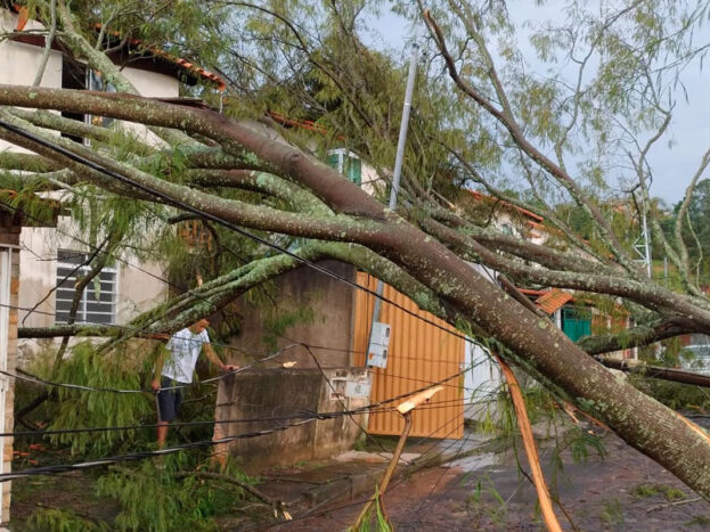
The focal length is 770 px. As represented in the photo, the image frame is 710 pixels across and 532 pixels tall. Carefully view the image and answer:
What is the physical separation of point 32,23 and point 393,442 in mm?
8398

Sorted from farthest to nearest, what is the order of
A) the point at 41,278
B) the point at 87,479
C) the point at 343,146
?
the point at 41,278
the point at 343,146
the point at 87,479

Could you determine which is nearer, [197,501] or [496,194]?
[197,501]

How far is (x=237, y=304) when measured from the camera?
436 inches

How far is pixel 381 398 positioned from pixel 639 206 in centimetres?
484

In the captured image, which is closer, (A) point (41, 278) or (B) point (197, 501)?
(B) point (197, 501)

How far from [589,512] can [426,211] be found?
138 inches

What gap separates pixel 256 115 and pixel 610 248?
4738 millimetres

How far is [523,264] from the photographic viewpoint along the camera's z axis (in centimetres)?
657

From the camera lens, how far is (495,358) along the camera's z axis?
14.5ft

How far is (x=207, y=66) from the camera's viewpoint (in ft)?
33.0

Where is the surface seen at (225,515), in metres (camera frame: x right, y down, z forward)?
(-1.24, 2.38, 7.37)

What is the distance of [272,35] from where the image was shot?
10000 mm

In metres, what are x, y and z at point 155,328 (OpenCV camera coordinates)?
(-1.76, 0.55, 6.83)

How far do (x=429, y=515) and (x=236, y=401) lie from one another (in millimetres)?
2402

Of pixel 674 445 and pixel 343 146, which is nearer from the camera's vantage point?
pixel 674 445

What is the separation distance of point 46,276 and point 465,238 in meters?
8.52

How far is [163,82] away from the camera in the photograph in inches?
580

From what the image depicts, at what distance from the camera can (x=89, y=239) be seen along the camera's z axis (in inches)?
254

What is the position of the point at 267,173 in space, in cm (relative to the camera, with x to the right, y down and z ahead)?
(-57, -60, 501)

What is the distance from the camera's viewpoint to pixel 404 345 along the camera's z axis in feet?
40.6

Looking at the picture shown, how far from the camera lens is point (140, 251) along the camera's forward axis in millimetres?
7304

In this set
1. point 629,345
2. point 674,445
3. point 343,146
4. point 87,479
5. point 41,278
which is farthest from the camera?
point 41,278
